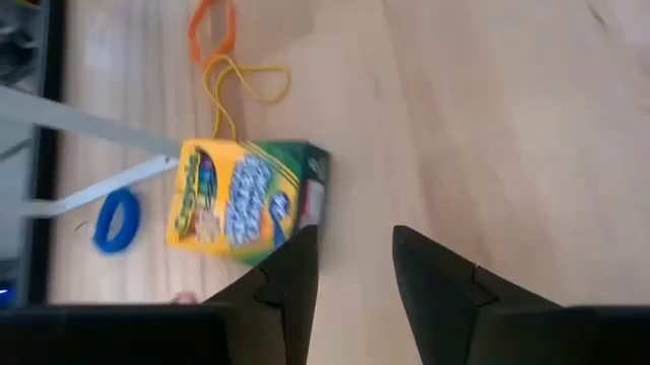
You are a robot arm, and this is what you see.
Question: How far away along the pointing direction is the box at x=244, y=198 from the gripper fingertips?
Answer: 6.8 cm

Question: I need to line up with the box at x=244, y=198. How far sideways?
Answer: left by 5.5 cm

